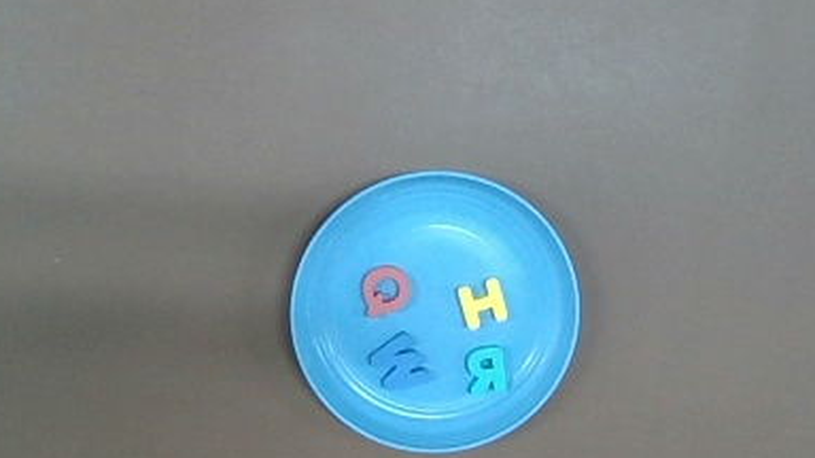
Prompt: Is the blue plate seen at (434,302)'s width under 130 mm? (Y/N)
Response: N

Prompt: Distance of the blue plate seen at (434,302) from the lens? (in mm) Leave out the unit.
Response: 575

